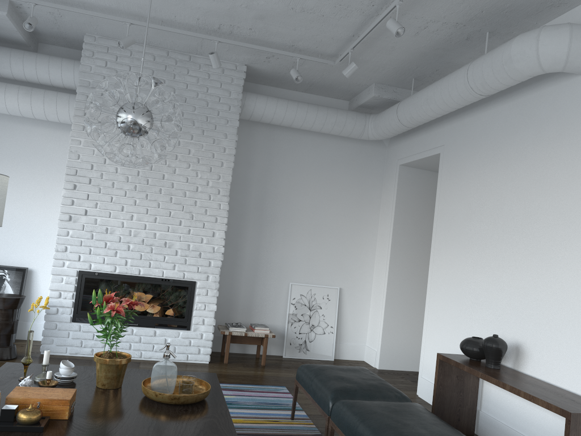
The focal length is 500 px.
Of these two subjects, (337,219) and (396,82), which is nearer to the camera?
(396,82)

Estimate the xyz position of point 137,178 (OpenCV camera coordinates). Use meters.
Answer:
(-1.57, -0.40, 5.16)

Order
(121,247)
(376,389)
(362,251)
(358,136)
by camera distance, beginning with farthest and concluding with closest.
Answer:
(362,251) > (358,136) > (121,247) > (376,389)

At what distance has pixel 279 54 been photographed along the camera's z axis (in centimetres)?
486

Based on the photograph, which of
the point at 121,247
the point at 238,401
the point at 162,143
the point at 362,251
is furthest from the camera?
the point at 362,251

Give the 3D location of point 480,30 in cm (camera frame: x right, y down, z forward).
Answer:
(154, -151, 408)

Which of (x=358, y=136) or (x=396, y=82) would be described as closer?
(x=396, y=82)

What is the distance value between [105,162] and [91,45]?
46.8 inches

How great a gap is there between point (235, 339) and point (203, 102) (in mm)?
2601

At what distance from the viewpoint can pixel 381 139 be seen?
6456 millimetres

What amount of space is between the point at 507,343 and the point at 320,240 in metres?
2.81

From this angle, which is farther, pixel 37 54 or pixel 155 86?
pixel 37 54

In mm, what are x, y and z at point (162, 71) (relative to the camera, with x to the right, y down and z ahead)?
(-1335, -1530, 5250)

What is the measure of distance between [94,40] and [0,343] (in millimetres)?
3055

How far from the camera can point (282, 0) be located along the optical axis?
3944mm

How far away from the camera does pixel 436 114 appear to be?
4708 millimetres

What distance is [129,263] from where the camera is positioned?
5.12 m

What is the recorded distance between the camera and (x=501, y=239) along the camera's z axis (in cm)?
404

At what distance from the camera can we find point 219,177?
17.6 feet

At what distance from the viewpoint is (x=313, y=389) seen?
134 inches

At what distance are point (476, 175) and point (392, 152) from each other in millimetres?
1915

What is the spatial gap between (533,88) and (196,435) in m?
3.43

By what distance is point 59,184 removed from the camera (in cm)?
553
